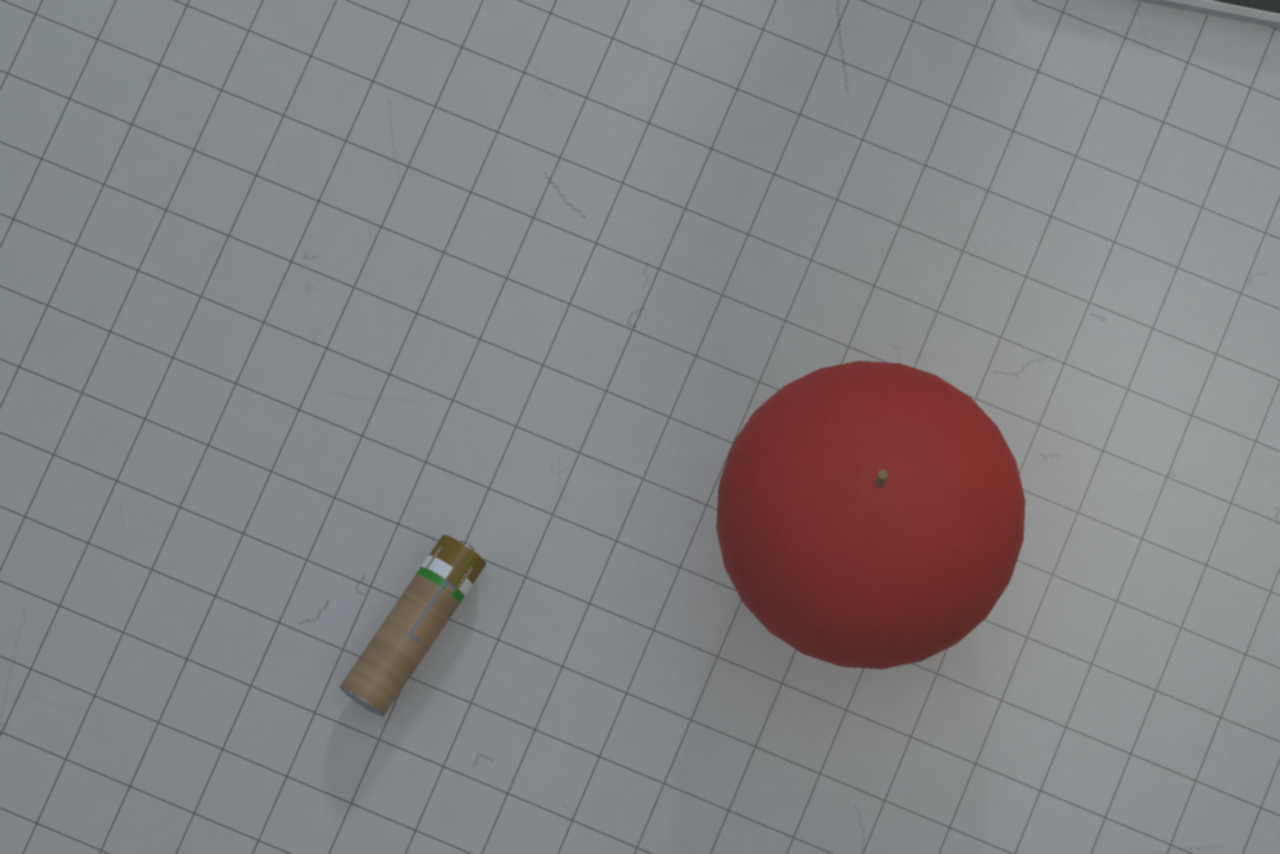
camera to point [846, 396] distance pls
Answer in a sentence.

The estimated depth of point [846, 396] from the camera is 1.25m.

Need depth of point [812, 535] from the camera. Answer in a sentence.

The estimated depth of point [812, 535] from the camera is 1.24m.

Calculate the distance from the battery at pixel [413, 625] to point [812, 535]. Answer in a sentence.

Point [812, 535] lies at a distance from the battery at pixel [413, 625] of about 0.12m.

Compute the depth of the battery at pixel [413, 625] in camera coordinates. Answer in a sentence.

The battery at pixel [413, 625] is at a depth of 1.29m.

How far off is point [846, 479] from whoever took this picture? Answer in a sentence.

From the lens, point [846, 479] is about 1.24m away.

